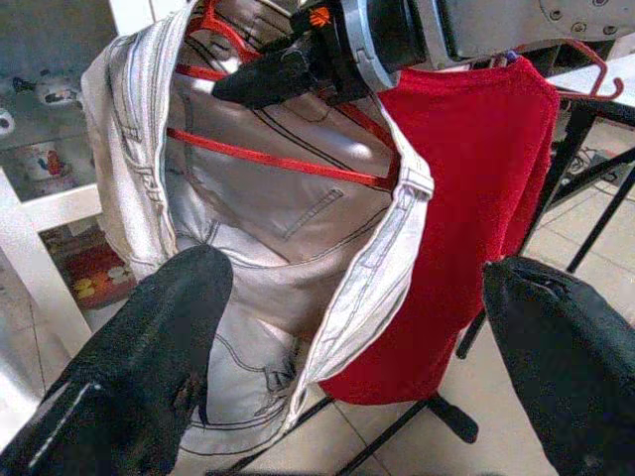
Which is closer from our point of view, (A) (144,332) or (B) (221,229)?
(A) (144,332)

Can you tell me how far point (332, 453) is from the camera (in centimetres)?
83.5

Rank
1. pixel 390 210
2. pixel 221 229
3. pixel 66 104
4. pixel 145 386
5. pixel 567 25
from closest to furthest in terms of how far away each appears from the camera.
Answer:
1. pixel 145 386
2. pixel 567 25
3. pixel 390 210
4. pixel 221 229
5. pixel 66 104

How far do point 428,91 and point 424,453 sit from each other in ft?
2.425

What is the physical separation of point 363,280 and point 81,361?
0.689 ft

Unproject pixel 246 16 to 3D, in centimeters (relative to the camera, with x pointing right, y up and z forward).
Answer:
(-4.7, 15.0, 26.6)

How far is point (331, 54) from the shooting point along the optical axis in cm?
21.4

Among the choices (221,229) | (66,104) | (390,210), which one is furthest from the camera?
(66,104)

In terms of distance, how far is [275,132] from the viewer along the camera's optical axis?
306 mm

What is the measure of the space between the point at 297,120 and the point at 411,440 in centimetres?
79.5

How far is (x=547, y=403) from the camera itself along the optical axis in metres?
0.076

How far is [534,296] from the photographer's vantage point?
8.0 cm

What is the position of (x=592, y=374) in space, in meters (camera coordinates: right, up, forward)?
(0.044, -0.021, 0.064)

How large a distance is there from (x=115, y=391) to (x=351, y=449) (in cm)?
89.3

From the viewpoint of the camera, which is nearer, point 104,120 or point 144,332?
point 144,332

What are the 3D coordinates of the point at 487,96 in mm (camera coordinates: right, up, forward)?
(180, 155, 426)

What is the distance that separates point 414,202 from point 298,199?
0.117 meters

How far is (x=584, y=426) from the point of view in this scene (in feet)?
0.216

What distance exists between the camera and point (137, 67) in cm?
27.1

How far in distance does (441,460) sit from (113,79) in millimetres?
889

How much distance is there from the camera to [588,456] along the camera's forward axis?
65mm

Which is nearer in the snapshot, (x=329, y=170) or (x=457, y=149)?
(x=329, y=170)

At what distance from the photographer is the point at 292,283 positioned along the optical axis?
0.385m
